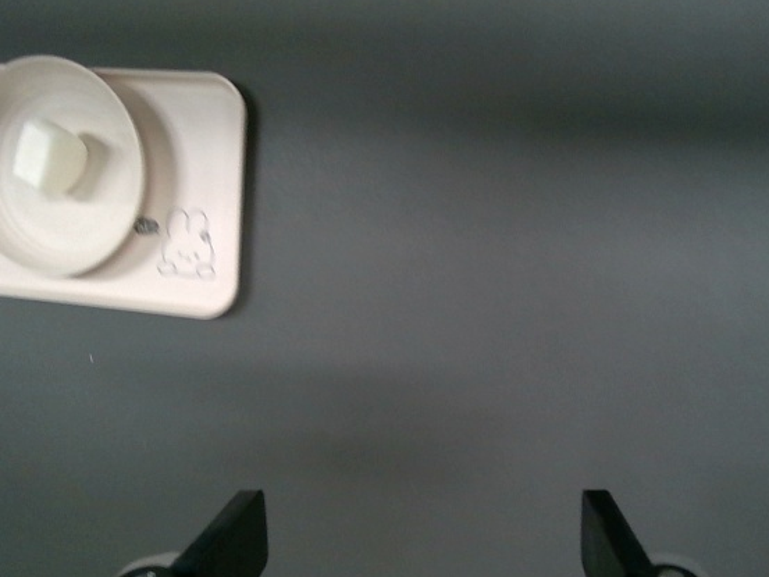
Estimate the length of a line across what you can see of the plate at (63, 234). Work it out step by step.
Actual size: about 19.9 cm
Opposite edges: (72, 63), (72, 274)
Apparent size = 274 - 63 = 211 px
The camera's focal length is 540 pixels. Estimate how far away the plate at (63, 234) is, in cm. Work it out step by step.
Depth = focal length * actual size / apparent size = 540 * 19.9 / 211 = 50.9 cm
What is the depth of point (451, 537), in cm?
50.5
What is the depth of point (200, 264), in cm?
51.3
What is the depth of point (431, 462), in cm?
50.0
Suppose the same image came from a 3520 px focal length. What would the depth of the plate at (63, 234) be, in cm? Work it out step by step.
Depth = focal length * actual size / apparent size = 3520 * 19.9 / 211 = 332.0 cm
